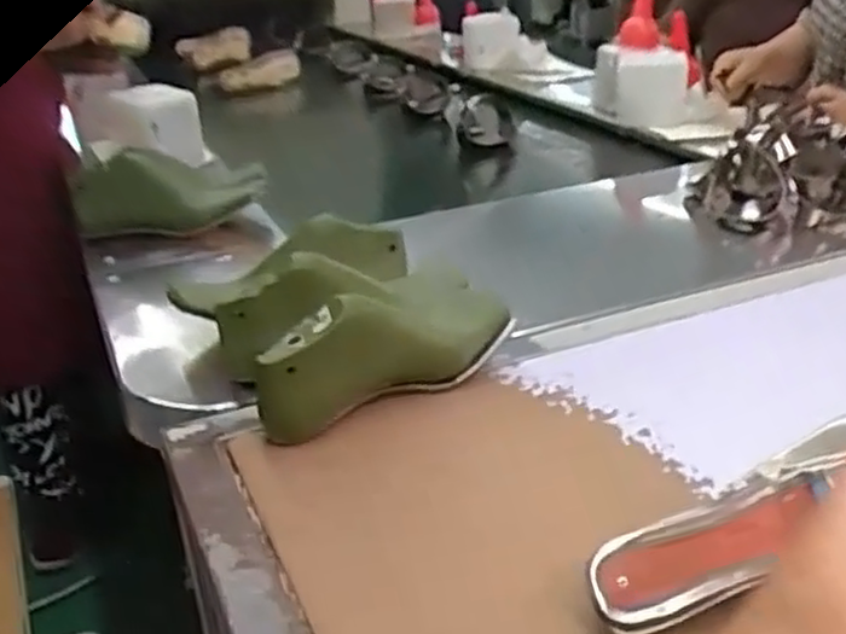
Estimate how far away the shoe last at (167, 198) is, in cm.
112.2
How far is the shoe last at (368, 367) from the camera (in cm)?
73.0
